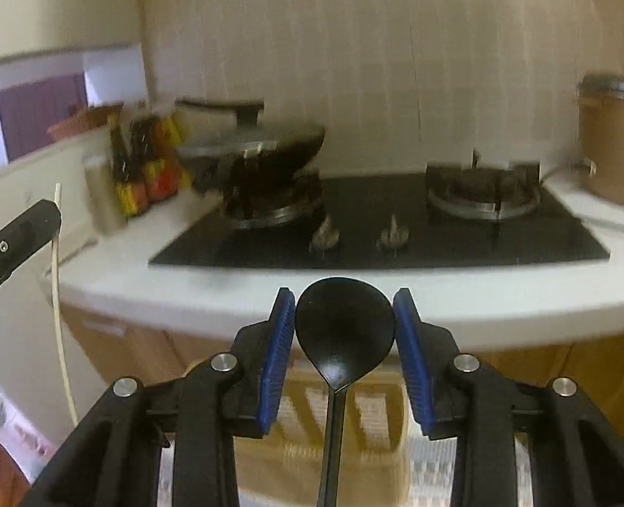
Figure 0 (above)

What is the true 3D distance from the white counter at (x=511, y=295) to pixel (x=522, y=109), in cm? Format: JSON {"result_cm": 62.4}
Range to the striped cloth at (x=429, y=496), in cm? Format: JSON {"result_cm": 25.2}
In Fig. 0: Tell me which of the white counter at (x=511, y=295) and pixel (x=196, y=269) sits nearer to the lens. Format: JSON {"result": "white counter at (x=511, y=295)"}
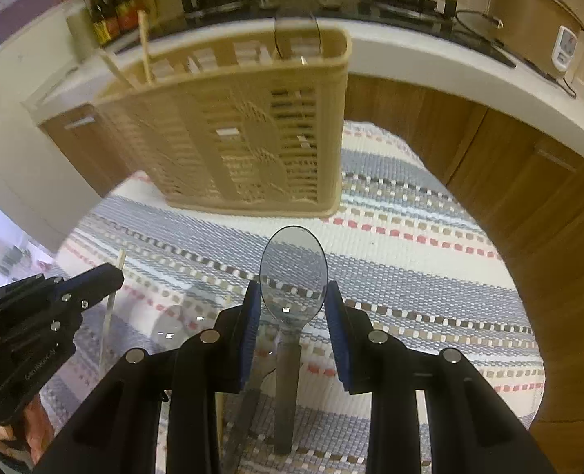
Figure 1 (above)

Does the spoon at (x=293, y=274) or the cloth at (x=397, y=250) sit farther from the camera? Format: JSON {"result": "cloth"}
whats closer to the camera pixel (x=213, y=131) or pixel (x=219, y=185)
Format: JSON {"result": "pixel (x=213, y=131)"}
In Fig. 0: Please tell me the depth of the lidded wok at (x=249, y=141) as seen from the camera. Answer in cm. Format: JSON {"result_cm": 51.5}
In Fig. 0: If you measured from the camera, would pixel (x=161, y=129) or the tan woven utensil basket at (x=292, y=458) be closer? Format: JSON {"result": "tan woven utensil basket at (x=292, y=458)"}
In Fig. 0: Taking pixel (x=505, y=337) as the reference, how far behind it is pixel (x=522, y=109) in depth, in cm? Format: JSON {"result_cm": 35.4}
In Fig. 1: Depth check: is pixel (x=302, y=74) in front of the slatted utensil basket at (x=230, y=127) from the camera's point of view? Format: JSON {"result": true}
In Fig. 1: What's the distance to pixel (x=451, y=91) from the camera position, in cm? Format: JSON {"result_cm": 23.0}
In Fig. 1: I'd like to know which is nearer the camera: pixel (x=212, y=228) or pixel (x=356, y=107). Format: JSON {"result": "pixel (x=212, y=228)"}
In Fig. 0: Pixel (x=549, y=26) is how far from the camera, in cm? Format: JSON {"result_cm": 53.8}
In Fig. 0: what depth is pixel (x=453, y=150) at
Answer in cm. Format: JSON {"result_cm": 78.7}
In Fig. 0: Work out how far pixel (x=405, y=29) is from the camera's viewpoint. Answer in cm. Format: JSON {"result_cm": 66.5}
